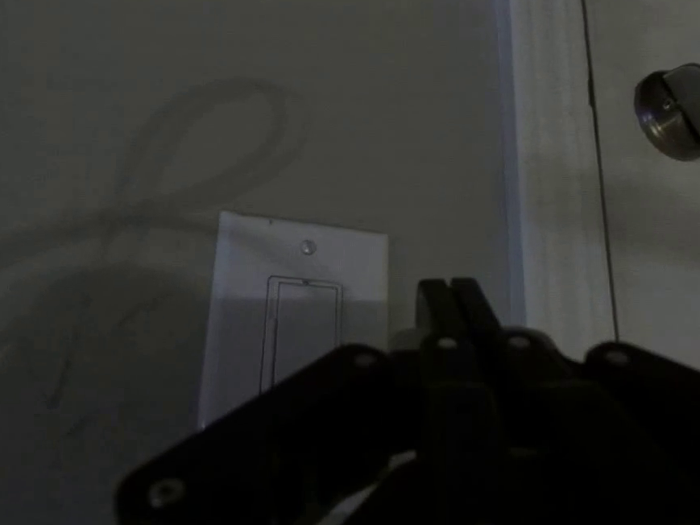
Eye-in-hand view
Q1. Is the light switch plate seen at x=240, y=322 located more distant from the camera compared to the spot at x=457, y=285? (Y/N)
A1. Y.

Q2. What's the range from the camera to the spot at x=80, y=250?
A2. About 243 mm.

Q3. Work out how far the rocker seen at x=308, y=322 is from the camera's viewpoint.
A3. About 262 mm.

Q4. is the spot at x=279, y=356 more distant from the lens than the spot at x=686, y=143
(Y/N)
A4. N.

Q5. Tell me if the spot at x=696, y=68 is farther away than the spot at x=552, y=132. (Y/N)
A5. Y.

